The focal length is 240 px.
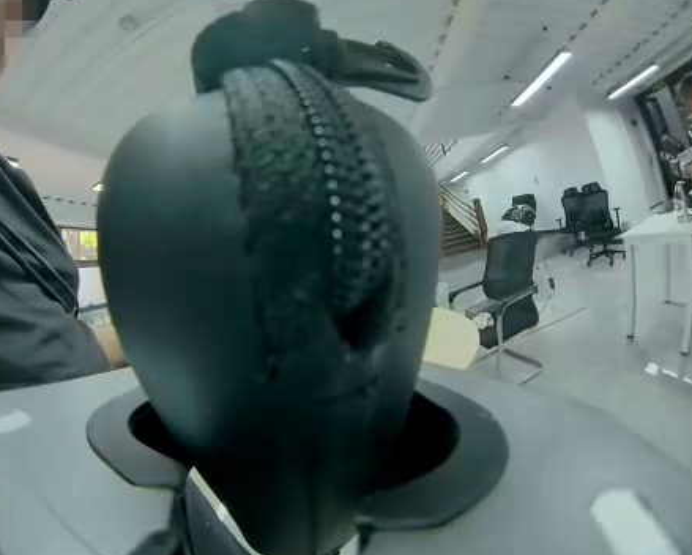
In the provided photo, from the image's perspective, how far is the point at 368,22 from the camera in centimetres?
132.2

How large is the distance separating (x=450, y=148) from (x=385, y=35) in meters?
5.827

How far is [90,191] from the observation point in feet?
7.197

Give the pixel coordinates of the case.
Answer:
(273, 268)

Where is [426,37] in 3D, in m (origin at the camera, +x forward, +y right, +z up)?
(1.603, 0.921, 2.208)

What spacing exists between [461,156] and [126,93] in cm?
741.2

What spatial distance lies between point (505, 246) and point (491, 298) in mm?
417

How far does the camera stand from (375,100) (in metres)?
2.598

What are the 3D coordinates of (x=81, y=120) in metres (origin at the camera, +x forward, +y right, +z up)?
(1.014, -2.380, 1.387)

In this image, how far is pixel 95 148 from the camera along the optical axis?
1.392 metres

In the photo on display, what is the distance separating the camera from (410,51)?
1.787 metres

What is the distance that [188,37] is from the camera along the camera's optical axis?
35.18 inches

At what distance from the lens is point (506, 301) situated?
138.7 cm

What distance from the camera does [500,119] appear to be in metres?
3.900

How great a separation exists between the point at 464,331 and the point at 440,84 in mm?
2804
